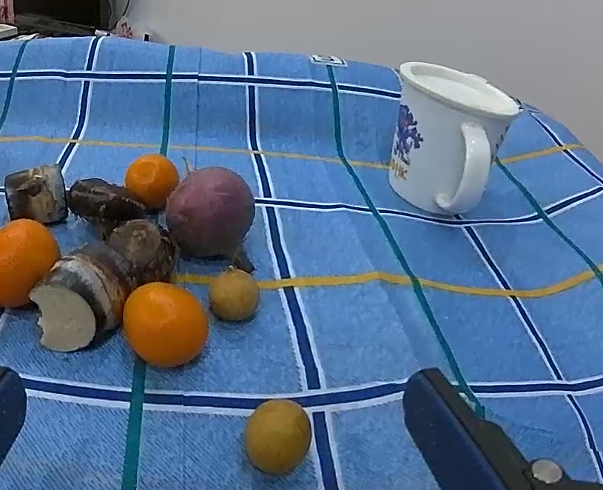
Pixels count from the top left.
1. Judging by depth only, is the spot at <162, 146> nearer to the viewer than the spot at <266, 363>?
No
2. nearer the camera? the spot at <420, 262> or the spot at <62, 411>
The spot at <62, 411>
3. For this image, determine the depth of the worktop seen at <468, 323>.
Approx. 25.0cm
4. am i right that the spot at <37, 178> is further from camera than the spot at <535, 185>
No
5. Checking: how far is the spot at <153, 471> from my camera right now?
Approx. 15.2cm
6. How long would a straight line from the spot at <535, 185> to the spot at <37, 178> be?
Approx. 39.2cm
